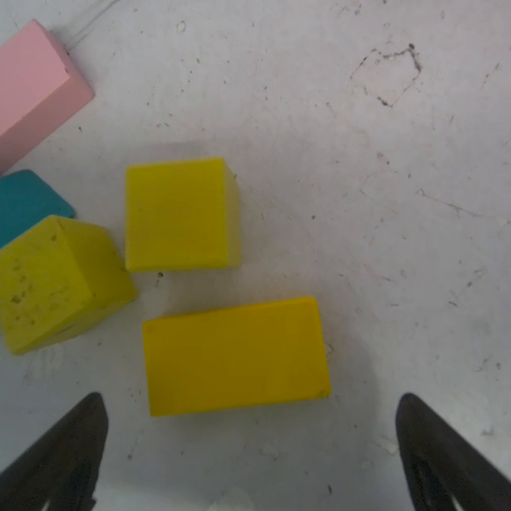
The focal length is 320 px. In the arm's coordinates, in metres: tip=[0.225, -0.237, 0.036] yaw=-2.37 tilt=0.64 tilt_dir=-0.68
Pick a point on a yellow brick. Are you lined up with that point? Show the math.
Yellow brick: pixel (235, 357)
Spot straight below the gripper: (252, 412)
Error right in the picture ≈ -0.006 m
Error up in the picture ≈ 0.015 m
Picture right, in the arm's axes = (cos(yaw), sin(yaw)) = (cos(-2.37), sin(-2.37)) = (-0.717, -0.697)
Picture up, in the arm's axes = (-sin(yaw), cos(yaw)) = (0.697, -0.717)
Move = error right · picture right + error up · picture up = -0.006 · (-0.717, -0.697) + 0.015 · (0.697, -0.717) = (0.015, -0.007) m
Goal = tip + move = (0.225, -0.237) + (0.015, -0.007) = (0.240, -0.244) m
Distance to move = √(0.015² + (-0.007)²) = 0.017 m
Lined up (within 0.02 m)? 0.017 < 0.02, so yes
